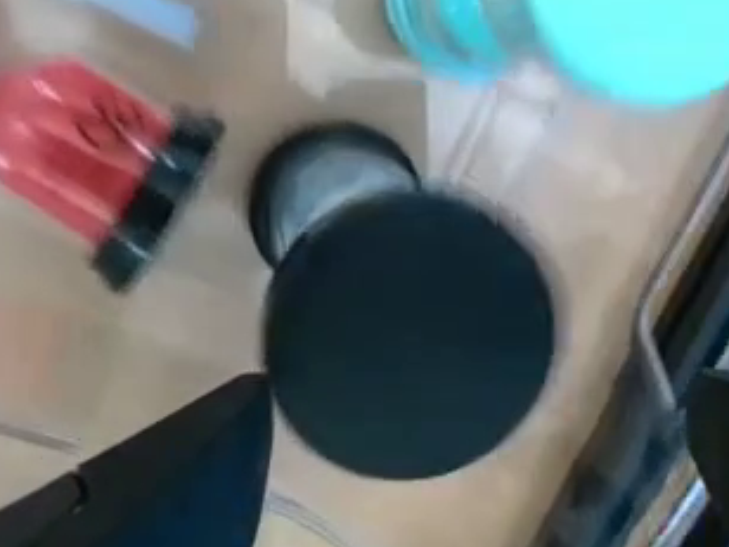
What's the range from the camera to the surface at [204, 290], in m?
0.211 m.
By what amount is the surface at [356, 541] deeper than the black cylinder at [405, 327], in m?
0.123 m.
Given 0.1 m, is the surface at [337, 140] nearer the camera than that? Reply YES or NO.
NO.
Not the pixel distance, the real one: how far is the surface at [181, 147] from the black cylinder at [405, 327], in m?
0.068 m.
Identify the one closer to the camera: the surface at [88, 107] or the surface at [256, 406].
The surface at [256, 406].
How much distance separates the camera from the surface at [181, 147], in m?
0.158 m.
In this picture, how far from the camera is the surface at [519, 271], in m?
0.119 m.
